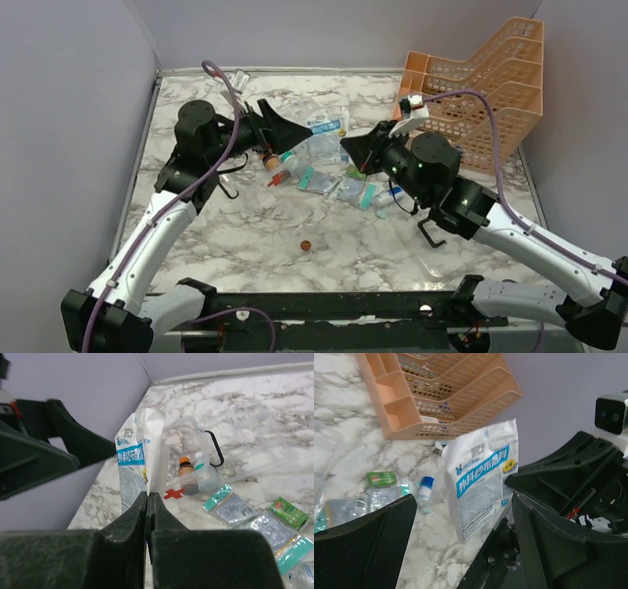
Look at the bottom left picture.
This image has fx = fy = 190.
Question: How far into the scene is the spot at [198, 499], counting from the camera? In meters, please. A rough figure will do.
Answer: It's about 0.48 meters away.

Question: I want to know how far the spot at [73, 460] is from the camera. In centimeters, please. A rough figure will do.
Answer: I'd say 16 centimeters.

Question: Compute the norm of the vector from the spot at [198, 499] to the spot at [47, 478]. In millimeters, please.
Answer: I get 376 millimeters.

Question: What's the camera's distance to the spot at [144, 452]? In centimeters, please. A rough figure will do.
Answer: 14 centimeters or so.

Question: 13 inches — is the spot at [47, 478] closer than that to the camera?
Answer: yep

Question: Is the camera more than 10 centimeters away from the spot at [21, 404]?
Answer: yep

